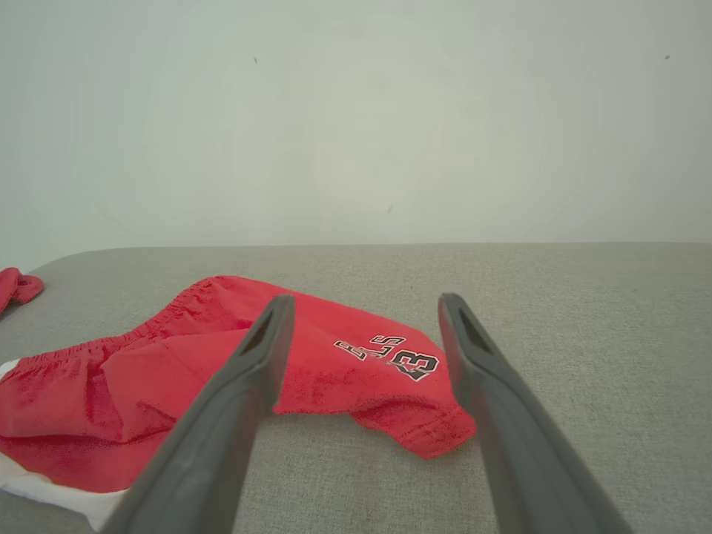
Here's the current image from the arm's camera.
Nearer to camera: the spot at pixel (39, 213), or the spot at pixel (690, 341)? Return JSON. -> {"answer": "spot at pixel (690, 341)"}
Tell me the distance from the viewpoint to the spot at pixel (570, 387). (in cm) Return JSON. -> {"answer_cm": 22.7}
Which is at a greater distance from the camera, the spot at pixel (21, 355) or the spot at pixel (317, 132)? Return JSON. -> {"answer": "spot at pixel (317, 132)"}
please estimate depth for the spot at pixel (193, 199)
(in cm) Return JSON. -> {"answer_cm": 67.7}
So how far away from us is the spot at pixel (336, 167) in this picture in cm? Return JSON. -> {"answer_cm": 59.3}
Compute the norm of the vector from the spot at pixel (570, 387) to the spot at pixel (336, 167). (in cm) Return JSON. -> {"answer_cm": 47.0}
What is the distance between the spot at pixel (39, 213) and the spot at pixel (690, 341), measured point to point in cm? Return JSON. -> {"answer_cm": 106.2}
